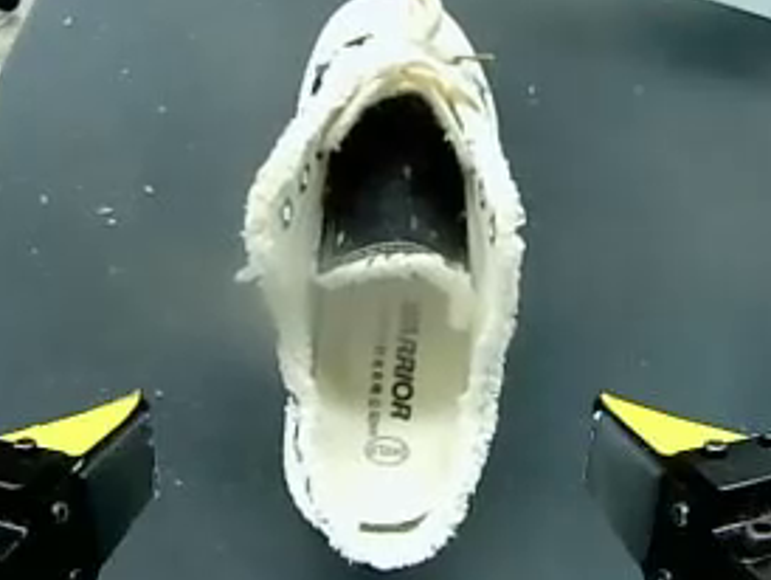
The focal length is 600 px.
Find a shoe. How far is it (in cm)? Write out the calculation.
Location: (384, 221)
Endpoints: (246, 268), (519, 281)
Size in the image = sqrt((519 - 246)^2 + (281 - 268)^2) = 273 px
Physical size: about 8.6 cm
Distance = focal length * physical size / size in the image = 600 * 8.6 / 273 = 18.9 cm
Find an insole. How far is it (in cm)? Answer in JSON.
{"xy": [389, 350], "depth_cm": 22.6}
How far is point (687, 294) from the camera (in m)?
0.291
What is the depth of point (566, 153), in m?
0.318
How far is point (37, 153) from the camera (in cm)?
28.3
